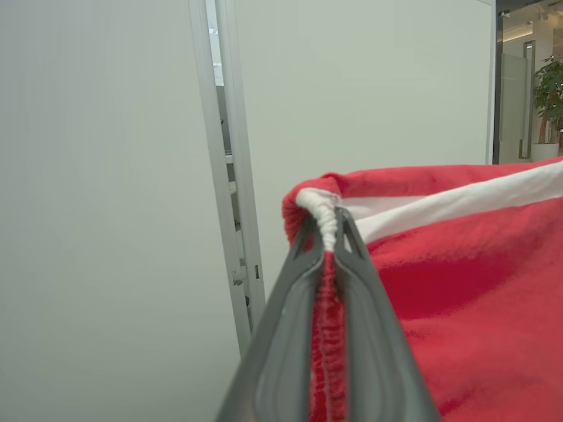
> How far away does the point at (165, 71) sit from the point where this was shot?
564 mm
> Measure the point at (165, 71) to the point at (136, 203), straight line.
258 mm
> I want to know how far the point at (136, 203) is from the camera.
578 mm
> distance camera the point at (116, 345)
600 mm
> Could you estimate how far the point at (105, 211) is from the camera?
559 mm
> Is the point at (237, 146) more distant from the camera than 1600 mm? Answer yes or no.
no
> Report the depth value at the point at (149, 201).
585 mm
